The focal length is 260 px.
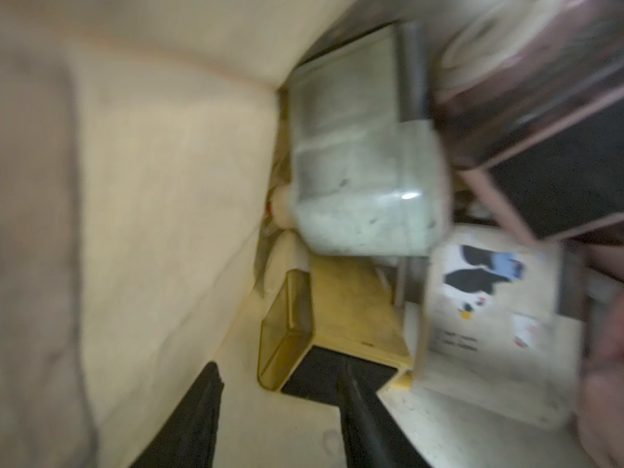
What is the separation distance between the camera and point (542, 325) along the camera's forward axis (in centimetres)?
14.2

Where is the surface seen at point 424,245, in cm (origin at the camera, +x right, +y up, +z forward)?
(5.5, -0.5, 13.9)

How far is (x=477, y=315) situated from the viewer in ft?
0.488

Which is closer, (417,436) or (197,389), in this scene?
(197,389)

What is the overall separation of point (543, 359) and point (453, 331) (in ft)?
0.123

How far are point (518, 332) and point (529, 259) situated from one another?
3.5 centimetres

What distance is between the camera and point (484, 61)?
0.385 feet

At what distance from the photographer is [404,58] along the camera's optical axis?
119mm

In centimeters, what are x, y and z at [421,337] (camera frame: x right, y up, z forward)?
(6.0, -5.4, 15.5)

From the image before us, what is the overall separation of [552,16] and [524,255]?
0.096 metres

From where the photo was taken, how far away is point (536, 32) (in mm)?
107

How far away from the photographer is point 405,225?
0.134m

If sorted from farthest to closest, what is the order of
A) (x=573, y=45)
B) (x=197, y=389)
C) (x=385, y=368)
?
(x=385, y=368) > (x=573, y=45) > (x=197, y=389)

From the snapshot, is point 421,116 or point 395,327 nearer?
point 421,116

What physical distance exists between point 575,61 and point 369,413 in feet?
0.411

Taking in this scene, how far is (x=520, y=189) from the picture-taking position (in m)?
0.114

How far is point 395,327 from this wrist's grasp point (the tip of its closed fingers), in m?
0.082

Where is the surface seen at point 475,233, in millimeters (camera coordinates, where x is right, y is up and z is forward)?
(87, 0, 153)

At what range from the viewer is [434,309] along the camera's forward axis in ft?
0.504

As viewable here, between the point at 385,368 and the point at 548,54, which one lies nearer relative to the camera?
the point at 548,54

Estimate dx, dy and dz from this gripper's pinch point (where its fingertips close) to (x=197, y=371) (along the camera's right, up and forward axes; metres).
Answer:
(-0.056, -0.025, 0.051)

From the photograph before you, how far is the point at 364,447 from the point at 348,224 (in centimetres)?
9.1

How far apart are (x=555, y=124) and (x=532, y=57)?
28mm

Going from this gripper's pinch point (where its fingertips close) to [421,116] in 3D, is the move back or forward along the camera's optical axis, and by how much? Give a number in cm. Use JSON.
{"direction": "forward", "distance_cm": 2.5}

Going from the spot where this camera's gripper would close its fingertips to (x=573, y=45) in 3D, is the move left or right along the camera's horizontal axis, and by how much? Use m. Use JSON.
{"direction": "right", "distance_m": 0.100}

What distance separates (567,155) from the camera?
0.339 feet

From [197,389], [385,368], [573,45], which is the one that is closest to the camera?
[197,389]
